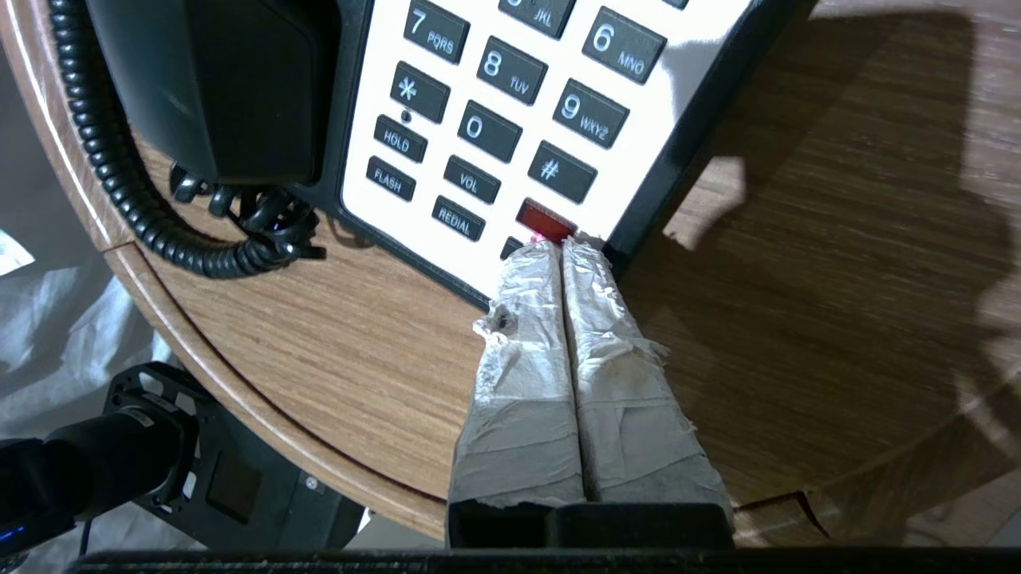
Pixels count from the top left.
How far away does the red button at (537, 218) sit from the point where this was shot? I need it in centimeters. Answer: 12.7 centimeters
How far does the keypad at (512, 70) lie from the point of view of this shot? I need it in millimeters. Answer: 111 millimeters
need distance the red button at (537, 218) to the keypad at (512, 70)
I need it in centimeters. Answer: 3.5 centimeters
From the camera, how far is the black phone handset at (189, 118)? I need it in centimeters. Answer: 11.8 centimeters
